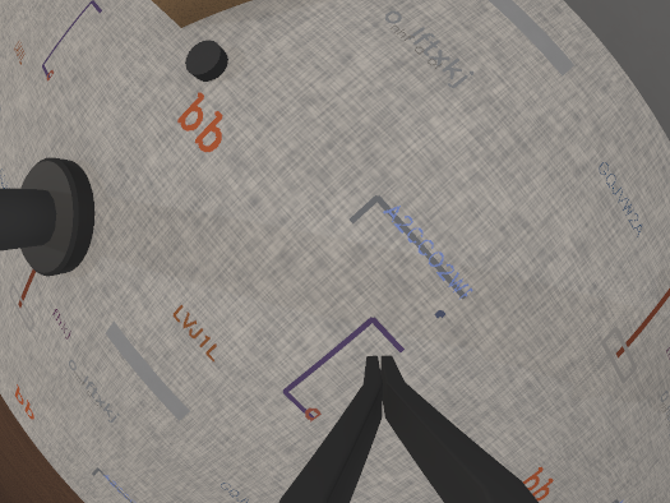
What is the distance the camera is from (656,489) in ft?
0.59

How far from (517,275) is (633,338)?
0.12m

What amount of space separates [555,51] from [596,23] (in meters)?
0.49

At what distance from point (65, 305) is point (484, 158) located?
32.2 cm

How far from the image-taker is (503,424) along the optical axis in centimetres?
19.2

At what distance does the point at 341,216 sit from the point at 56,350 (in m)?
0.27

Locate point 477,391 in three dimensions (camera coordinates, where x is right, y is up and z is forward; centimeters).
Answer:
(8.9, -8.8, 19.2)

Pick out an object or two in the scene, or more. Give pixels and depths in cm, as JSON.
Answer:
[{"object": "cap", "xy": [207, 60], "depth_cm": 18.0}]

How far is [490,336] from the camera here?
0.619ft

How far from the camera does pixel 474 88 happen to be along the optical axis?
177mm

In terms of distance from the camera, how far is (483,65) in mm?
175

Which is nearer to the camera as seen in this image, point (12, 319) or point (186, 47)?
point (186, 47)

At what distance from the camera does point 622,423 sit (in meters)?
0.18

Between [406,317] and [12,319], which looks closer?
[406,317]

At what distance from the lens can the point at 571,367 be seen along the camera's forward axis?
0.18 meters

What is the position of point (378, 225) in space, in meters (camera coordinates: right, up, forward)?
(0.024, 0.015, 0.190)

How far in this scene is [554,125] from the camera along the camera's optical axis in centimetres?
17.3
